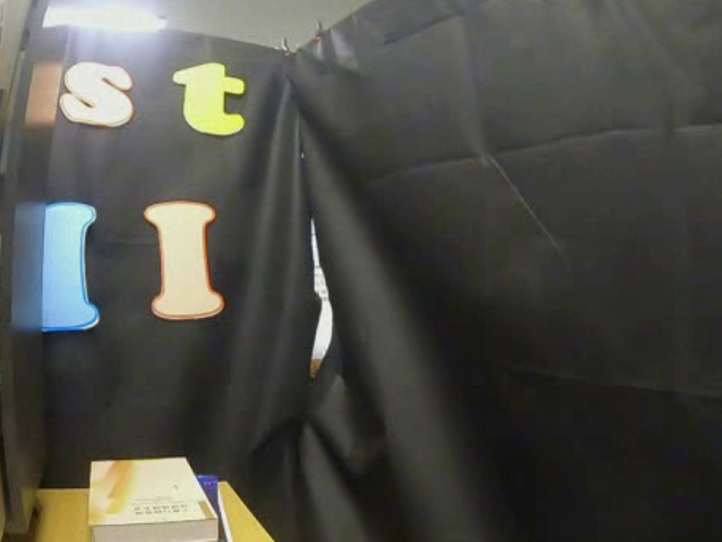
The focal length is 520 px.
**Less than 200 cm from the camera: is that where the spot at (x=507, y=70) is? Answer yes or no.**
yes

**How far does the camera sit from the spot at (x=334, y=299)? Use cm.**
approx. 121 cm

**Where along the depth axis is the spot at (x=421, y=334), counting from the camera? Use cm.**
approx. 97 cm

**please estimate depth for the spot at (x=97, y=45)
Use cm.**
approx. 114 cm

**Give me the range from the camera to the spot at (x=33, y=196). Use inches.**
approx. 24 in

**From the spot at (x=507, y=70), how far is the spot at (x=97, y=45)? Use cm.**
approx. 105 cm

